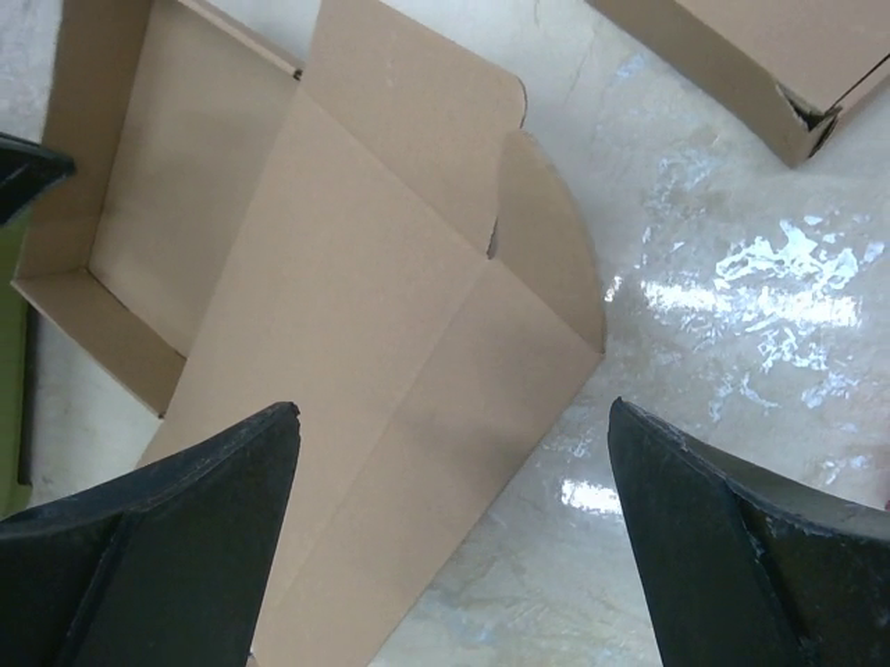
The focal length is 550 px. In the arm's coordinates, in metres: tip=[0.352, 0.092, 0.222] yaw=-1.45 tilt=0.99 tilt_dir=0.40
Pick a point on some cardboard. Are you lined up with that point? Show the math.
Cardboard: pixel (793, 66)
Going straight down, the gripper lands at: (583, 389)
Error right in the picture ≈ 0.108 m
Error up in the picture ≈ 0.147 m
Picture right, in the arm's axes = (cos(yaw), sin(yaw)) = (cos(-1.45), sin(-1.45)) = (0.121, -0.993)
Picture up, in the arm's axes = (-sin(yaw), cos(yaw)) = (0.993, 0.121)
Move = error right * picture right + error up * picture up = 0.108 * (0.121, -0.993) + 0.147 * (0.993, 0.121) = (0.159, -0.089) m
Target = tip + move = (0.352, 0.092) + (0.159, -0.089) = (0.511, 0.003) m
Distance to move = sqrt(0.159^2 + (-0.089)^2) = 0.182 m
Lined up (within 0.02 m)? 0.182 >= 0.02, so no
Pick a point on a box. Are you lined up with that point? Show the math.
Box: pixel (168, 97)
Going straight down, the gripper lands at: (583, 389)
Error right in the picture ≈ -0.297 m
Error up in the picture ≈ 0.218 m
Picture right, in the arm's axes = (cos(yaw), sin(yaw)) = (cos(-1.45), sin(-1.45)) = (0.121, -0.993)
Picture up, in the arm's axes = (-sin(yaw), cos(yaw)) = (0.993, 0.121)
Move = error right * picture right + error up * picture up = -0.297 * (0.121, -0.993) + 0.218 * (0.993, 0.121) = (0.181, 0.321) m
Target = tip + move = (0.352, 0.092) + (0.181, 0.321) = (0.533, 0.413) m
Distance to move = sqrt(0.181^2 + 0.321^2) = 0.369 m
Lined up (within 0.02 m)? 0.369 >= 0.02, so no
